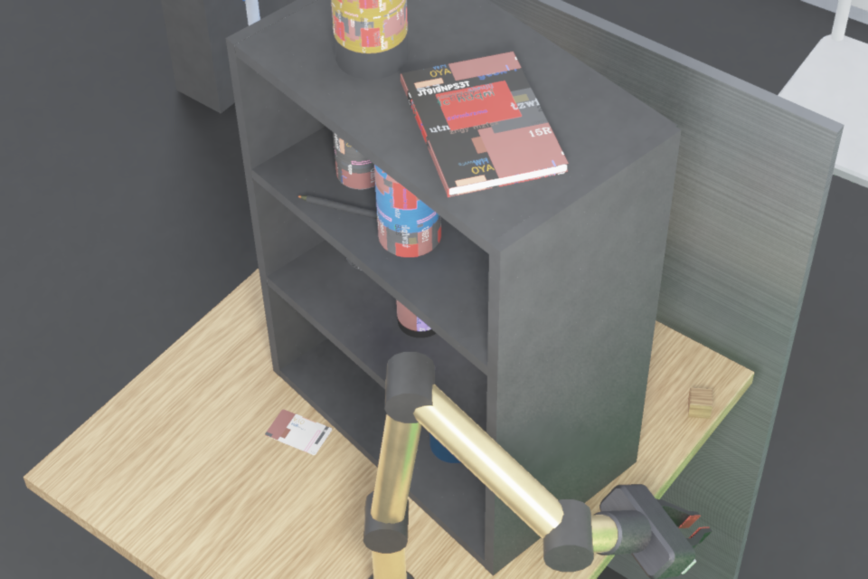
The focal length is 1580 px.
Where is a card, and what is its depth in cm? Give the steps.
Position in the image: (298, 431)
Opposite edges: (273, 421), (323, 441)
Size in the image = sqrt((323 - 273)^2 + (441 - 421)^2) = 54 px
Physical size ≈ 8.4 cm
Distance from the camera = focal length * physical size / size in the image = 1580 * 8.4 / 54 = 245.8 cm
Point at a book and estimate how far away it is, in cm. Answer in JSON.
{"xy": [483, 124], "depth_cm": 181.2}
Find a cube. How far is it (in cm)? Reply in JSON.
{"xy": [700, 403], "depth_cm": 232.5}
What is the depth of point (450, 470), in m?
2.269
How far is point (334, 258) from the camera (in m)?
2.267
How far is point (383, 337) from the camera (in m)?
2.164
